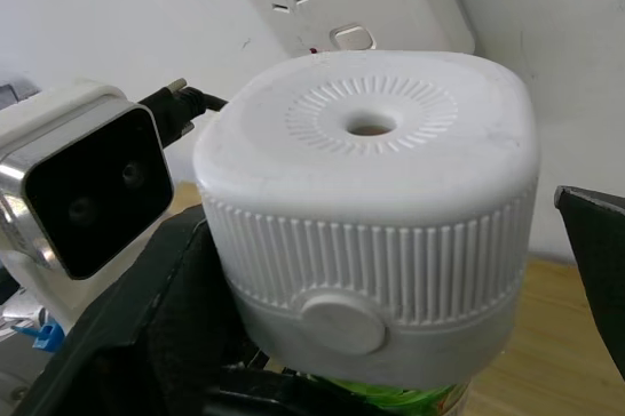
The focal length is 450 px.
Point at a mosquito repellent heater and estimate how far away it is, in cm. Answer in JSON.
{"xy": [368, 178], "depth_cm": 6.2}
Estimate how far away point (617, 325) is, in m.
0.077
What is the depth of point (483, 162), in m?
0.063
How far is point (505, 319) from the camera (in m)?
0.071
